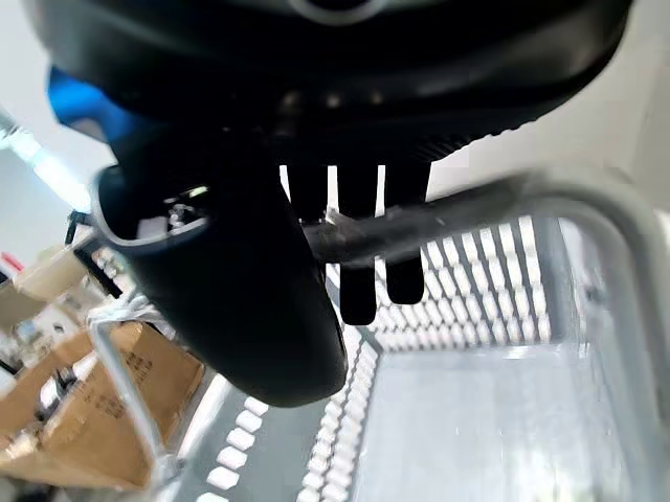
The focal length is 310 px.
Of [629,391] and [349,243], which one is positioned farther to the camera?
[629,391]

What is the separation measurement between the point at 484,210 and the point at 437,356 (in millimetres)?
323

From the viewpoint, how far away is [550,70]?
2.01 inches

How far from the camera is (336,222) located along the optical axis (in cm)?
9.1

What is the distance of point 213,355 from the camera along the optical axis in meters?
0.060

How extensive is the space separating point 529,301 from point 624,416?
17.3 centimetres

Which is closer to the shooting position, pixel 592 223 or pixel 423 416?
pixel 592 223

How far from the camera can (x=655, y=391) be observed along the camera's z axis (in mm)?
127

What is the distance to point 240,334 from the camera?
5.8 cm

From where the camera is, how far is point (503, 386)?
0.321 meters

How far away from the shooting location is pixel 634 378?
0.429ft

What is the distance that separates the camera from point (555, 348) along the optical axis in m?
0.315

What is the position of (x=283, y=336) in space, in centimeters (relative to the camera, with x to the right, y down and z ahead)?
(-1.0, 1.5, 6.1)

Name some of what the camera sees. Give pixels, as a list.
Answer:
- grey handle bar [461, 209]

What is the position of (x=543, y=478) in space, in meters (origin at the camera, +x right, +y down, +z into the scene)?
(0.174, 0.180, 0.259)

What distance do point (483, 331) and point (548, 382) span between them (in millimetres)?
72

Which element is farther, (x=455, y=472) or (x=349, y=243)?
(x=455, y=472)

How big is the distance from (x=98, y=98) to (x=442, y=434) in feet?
1.221
